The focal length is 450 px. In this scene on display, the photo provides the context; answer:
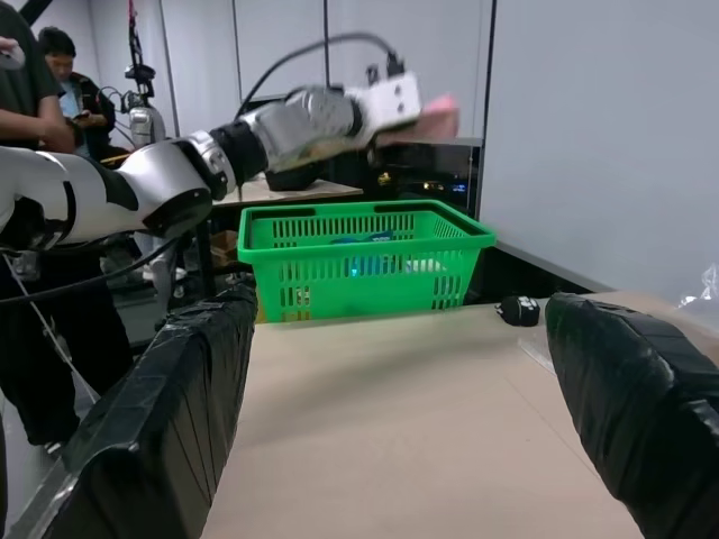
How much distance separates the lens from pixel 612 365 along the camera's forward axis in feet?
0.239

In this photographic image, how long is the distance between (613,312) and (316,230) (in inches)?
30.25

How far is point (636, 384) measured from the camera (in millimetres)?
67

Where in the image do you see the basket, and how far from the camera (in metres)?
(360, 264), 0.643 metres

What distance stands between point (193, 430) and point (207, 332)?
16mm

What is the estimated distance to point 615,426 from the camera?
72 millimetres

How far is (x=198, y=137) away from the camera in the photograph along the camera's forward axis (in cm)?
38.1

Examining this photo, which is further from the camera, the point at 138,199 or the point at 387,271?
the point at 387,271

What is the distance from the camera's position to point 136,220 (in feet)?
1.130

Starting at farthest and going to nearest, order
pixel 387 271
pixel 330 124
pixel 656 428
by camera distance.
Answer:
1. pixel 387 271
2. pixel 330 124
3. pixel 656 428

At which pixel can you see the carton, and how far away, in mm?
[440,109], 440 mm

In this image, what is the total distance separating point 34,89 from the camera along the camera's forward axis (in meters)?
1.045

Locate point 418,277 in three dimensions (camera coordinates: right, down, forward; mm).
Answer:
(93, 10, 667)

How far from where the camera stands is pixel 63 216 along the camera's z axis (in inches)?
11.55

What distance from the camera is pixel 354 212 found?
0.828m

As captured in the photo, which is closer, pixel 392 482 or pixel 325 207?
pixel 392 482

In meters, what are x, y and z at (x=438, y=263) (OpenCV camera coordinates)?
(0.124, -0.012, 0.671)

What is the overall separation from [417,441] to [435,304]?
1.015ft

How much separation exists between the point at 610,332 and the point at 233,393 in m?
0.069
